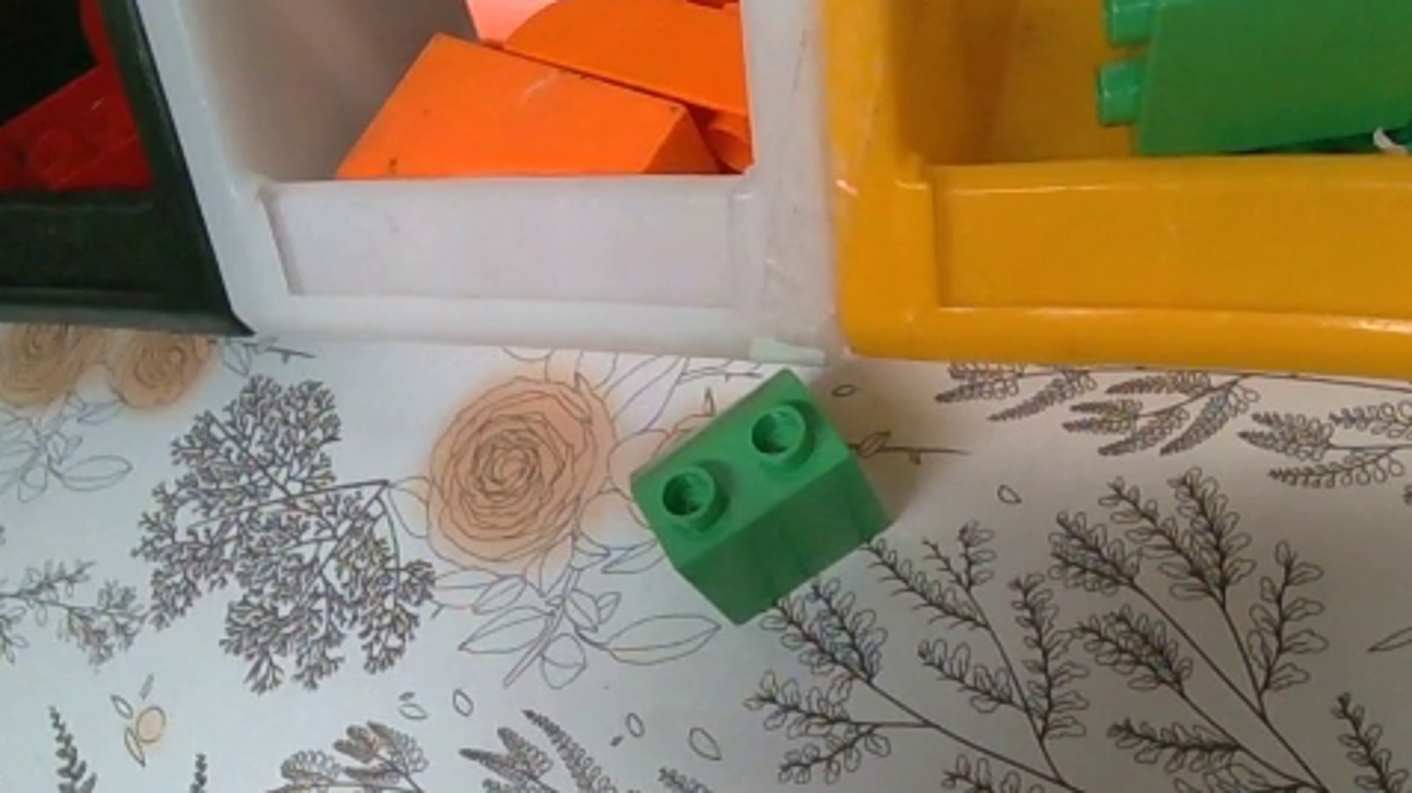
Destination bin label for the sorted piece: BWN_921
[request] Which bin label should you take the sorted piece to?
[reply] The sorted piece should go to the bin labelled BWN_921.
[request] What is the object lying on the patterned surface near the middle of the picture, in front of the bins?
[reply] It is a green toy building brick with two studs on top.
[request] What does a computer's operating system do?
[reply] It manages the computer's hardware and lets other programs run on it.
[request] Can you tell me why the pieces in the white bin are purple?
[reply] They aren't purple; they're mostly orange.
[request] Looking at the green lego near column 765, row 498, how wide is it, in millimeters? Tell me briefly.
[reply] About 32 millimeters, judging by the image.
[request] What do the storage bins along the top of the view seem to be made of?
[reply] They seem to be made of plastic.
